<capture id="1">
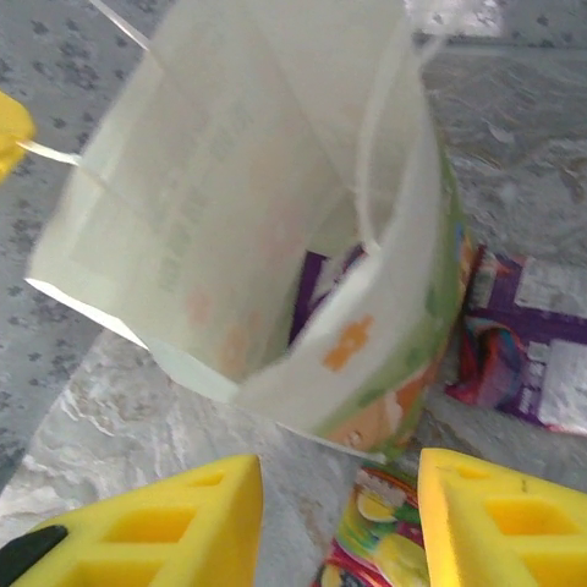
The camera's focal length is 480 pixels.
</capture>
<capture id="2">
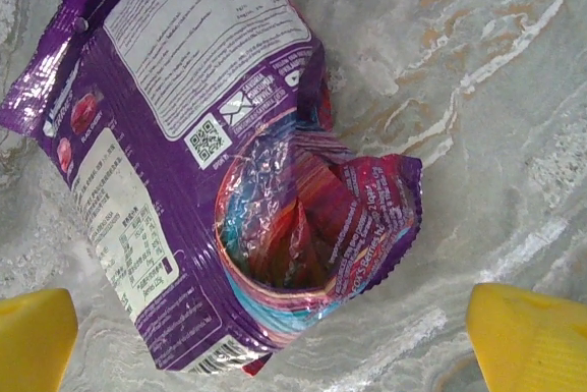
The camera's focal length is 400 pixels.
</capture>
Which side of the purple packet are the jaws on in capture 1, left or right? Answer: left
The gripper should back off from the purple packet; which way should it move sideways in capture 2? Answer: right
